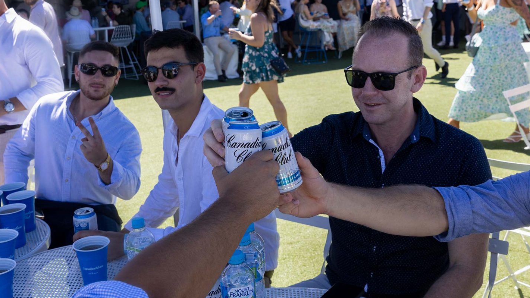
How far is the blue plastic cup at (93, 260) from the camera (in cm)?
204.5
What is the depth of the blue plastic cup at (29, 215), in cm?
272.1
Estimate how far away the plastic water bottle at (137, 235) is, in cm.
217.0
